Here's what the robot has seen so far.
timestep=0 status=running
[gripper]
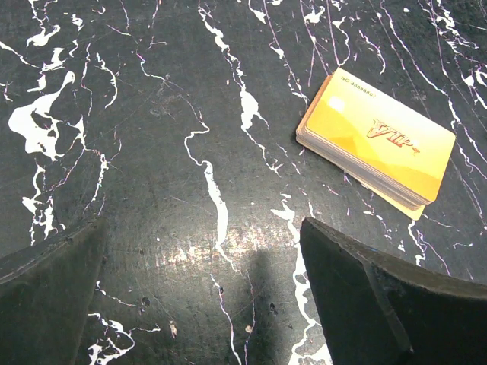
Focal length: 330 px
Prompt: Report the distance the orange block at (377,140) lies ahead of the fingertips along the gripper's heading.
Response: 2.5 inches.

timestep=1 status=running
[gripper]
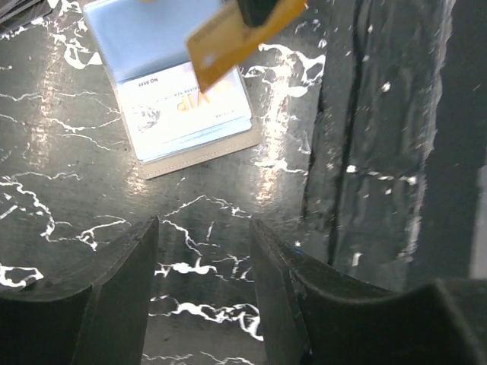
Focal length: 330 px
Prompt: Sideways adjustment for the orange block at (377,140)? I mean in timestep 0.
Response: 4.1 inches to the right.

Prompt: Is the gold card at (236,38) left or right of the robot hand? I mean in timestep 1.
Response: Right.

